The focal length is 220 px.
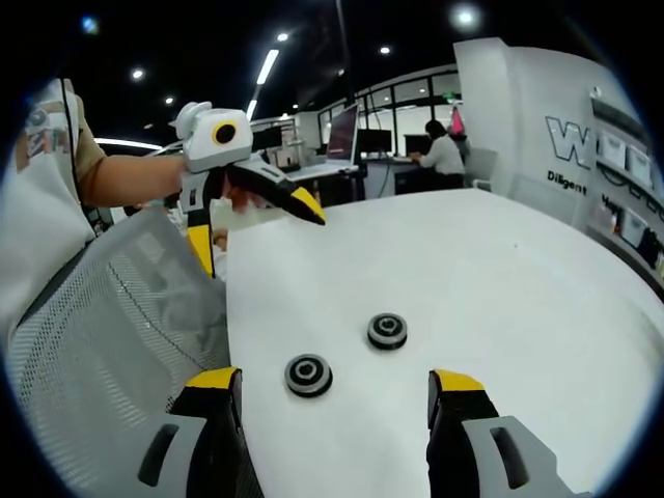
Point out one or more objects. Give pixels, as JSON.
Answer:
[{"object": "grey mesh chair", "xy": [115, 311]}]

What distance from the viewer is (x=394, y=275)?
336 mm

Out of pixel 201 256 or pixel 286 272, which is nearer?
pixel 201 256

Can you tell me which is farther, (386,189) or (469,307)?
(386,189)

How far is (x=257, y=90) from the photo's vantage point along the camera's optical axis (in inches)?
108.87

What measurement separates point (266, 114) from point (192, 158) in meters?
5.479

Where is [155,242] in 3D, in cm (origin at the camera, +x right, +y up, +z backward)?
(-26.0, 3.0, -23.9)

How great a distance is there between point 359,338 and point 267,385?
0.112 m

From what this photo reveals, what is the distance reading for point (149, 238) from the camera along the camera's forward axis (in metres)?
0.230

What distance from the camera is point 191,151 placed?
0.547ft

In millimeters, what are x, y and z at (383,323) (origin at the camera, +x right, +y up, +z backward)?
(52, -65, -226)

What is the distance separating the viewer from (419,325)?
0.241m

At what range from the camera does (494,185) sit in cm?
167.1

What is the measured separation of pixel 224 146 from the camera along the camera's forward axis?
18.9cm

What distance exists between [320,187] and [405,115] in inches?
85.80

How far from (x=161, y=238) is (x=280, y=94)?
4.726 metres

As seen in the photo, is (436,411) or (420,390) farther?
(420,390)

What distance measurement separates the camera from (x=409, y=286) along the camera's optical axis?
308mm
